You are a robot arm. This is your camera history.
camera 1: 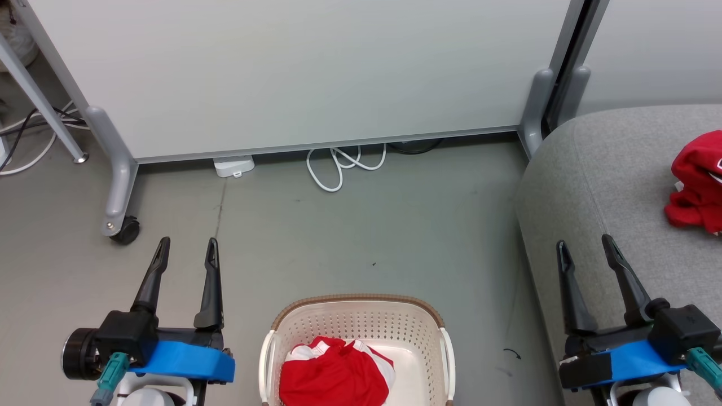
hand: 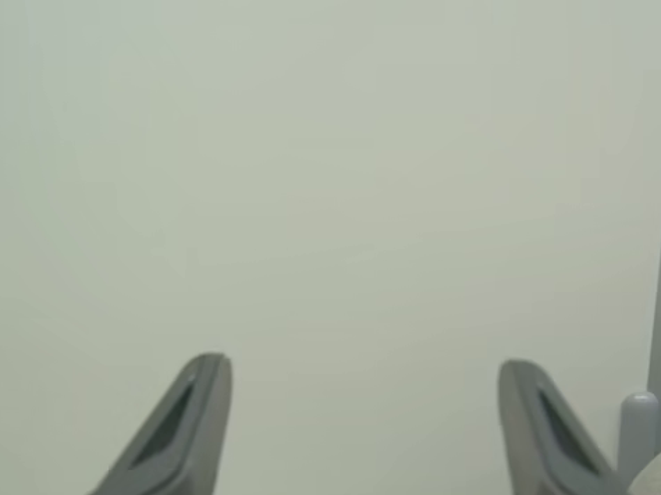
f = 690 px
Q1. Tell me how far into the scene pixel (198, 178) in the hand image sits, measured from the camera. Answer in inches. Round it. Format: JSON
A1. {"value_in": 29}

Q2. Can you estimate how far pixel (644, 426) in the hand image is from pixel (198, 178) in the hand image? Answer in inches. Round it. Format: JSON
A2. {"value_in": 22}

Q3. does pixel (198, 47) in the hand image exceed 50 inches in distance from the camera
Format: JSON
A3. {"value": false}

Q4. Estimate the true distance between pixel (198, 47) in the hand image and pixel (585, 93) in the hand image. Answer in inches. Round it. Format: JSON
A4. {"value_in": 15}

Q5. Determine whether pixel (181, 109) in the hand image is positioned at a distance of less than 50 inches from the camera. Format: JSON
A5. {"value": true}

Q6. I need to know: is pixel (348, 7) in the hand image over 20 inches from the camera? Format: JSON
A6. {"value": true}

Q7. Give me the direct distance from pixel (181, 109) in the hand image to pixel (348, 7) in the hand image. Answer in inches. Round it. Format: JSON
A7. {"value_in": 8}

